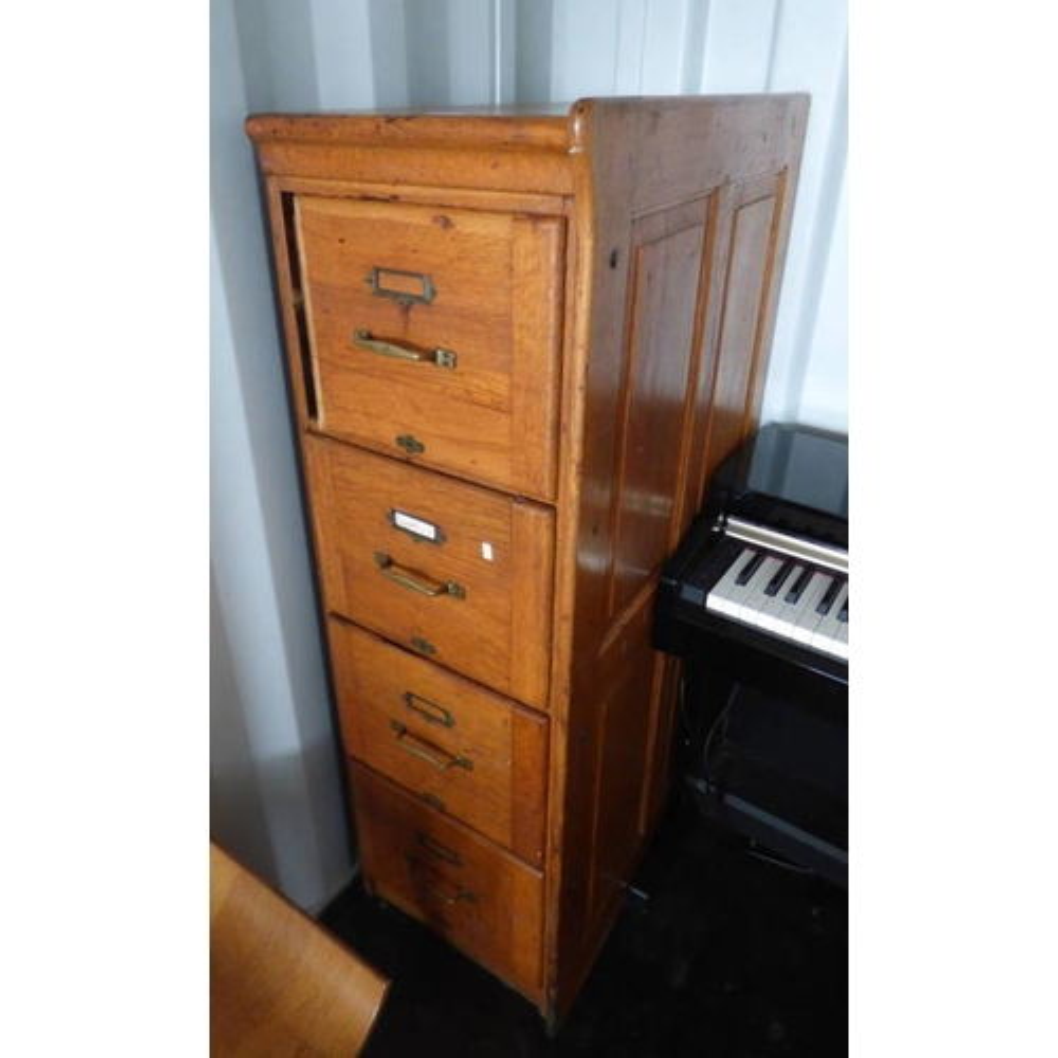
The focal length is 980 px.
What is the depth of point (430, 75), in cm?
157.0
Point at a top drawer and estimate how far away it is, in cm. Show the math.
Position in the image: (436, 335)
Edges: (324, 197), (553, 498)
Size in pixels = sqrt((553 - 324)**2 + (498 - 197)**2) = 378 px
Actual size ~ 47.6 cm
Distance from the camera = focal length * actual size / size in pixels = 980 * 47.6 / 378 = 123.4 cm
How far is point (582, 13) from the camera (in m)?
1.69
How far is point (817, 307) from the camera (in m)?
1.79
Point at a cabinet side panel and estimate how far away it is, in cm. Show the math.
Position in the image: (650, 451)
Edges: (555, 1016), (701, 102)
Size in pixels = sqrt((701 - 555)**2 + (1016 - 102)**2) = 926 px
Actual size ~ 133.4 cm
Distance from the camera = focal length * actual size / size in pixels = 980 * 133.4 / 926 = 141.2 cm
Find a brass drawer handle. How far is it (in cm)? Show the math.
Position in the image: (405, 350)
Edges: (354, 339), (455, 362)
Size in pixels = sqrt((455 - 354)**2 + (362 - 339)**2) = 104 px
Actual size ~ 13.1 cm
Distance from the camera = focal length * actual size / size in pixels = 980 * 13.1 / 104 = 123.4 cm
